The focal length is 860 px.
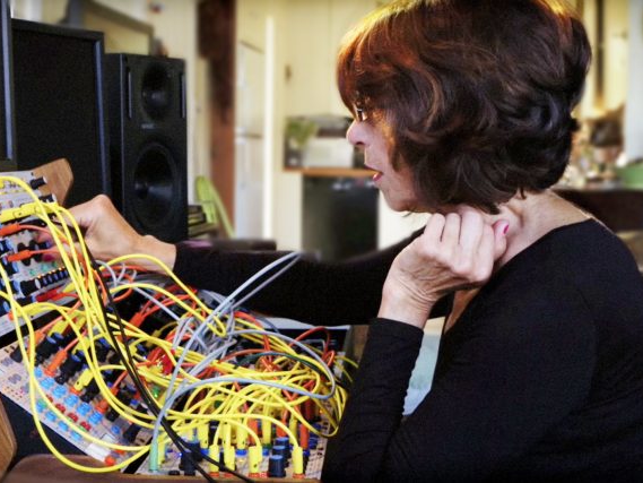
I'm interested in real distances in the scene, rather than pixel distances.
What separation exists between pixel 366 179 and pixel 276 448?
5.76 metres

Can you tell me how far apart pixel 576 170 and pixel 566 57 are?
438cm

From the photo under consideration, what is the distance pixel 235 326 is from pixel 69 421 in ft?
1.18

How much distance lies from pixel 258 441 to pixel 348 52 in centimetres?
45

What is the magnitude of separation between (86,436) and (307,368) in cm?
30

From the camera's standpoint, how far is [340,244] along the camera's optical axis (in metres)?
6.80

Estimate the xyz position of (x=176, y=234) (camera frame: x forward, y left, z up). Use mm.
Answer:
(1490, 251, 12)

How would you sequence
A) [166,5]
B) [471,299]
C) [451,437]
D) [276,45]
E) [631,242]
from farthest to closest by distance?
[276,45]
[166,5]
[631,242]
[471,299]
[451,437]

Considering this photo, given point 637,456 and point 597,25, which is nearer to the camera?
point 637,456

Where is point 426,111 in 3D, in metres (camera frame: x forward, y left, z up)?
(0.89, -0.11, 0.13)

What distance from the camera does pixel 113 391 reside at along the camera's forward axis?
0.87 meters

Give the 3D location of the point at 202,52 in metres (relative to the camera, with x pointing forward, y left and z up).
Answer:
(5.40, 0.75, 1.19)

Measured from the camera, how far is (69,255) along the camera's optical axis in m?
1.00

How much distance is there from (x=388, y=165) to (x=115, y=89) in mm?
606

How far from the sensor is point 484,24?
87 centimetres

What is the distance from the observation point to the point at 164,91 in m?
1.47

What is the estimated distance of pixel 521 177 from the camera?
934mm

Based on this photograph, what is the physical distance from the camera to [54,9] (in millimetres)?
3312

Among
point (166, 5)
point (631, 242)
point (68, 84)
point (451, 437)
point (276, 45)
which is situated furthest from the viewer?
point (276, 45)

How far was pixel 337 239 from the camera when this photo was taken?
681cm

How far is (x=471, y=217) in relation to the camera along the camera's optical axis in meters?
0.89

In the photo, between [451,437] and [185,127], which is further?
[185,127]
